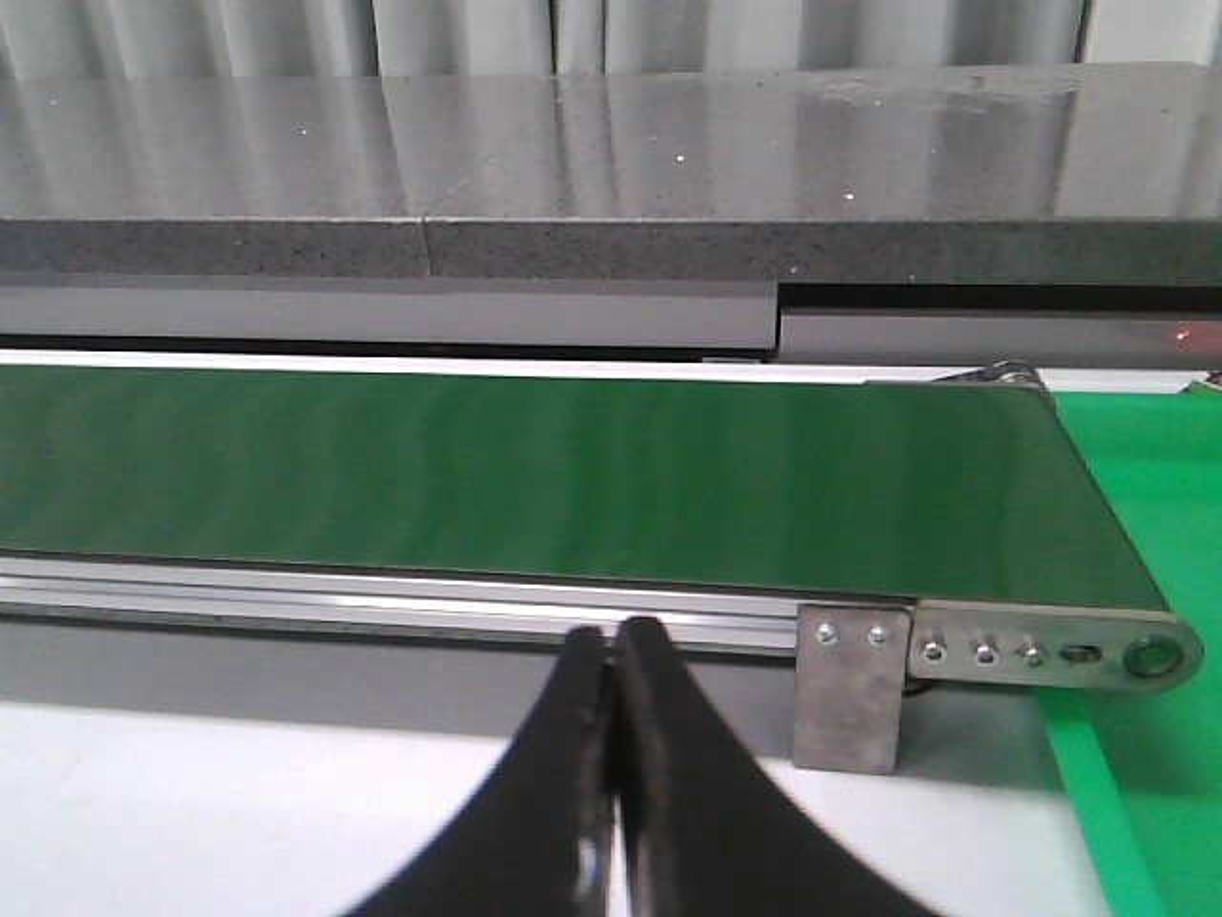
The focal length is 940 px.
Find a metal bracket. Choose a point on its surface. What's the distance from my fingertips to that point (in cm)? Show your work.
Where the fingertips would meet: pixel (629, 694), depth ≈ 11.7 cm
Metal bracket: pixel (850, 644), depth ≈ 29.0 cm
Forward = object depth − fingertip depth = 29.0 − 11.7 = 17.3 cm
Right of the fingertips ≈ 7.2 cm
Down from the fingertips ≈ 3.2 cm
Distance = √(forward² + right² + down²) = √(17.3² + 7.2² + 3.2²) = 19.0 cm
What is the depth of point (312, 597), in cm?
31.4
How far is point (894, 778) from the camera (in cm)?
31.3
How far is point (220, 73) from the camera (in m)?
1.246
